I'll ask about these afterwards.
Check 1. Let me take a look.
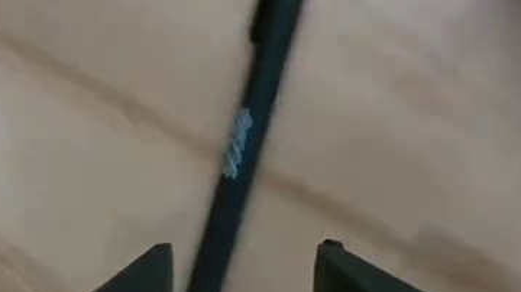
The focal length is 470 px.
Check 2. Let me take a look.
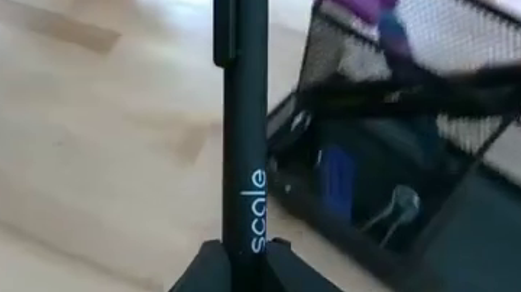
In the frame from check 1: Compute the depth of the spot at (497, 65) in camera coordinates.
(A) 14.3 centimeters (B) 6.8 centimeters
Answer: A
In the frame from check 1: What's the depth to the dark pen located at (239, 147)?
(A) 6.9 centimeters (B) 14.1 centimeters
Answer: B
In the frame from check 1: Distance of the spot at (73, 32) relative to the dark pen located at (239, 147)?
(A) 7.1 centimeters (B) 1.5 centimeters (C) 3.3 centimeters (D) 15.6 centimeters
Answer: A
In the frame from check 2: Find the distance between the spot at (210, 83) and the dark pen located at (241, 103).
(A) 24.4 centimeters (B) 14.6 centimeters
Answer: A
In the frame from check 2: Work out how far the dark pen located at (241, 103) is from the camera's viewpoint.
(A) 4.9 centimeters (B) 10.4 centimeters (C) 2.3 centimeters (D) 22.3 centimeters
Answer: B
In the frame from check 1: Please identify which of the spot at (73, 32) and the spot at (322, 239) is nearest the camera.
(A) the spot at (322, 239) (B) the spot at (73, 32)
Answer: A
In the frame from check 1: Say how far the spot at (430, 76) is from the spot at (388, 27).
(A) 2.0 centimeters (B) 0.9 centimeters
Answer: A
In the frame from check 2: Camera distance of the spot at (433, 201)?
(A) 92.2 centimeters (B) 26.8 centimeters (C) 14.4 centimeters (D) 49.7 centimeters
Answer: B
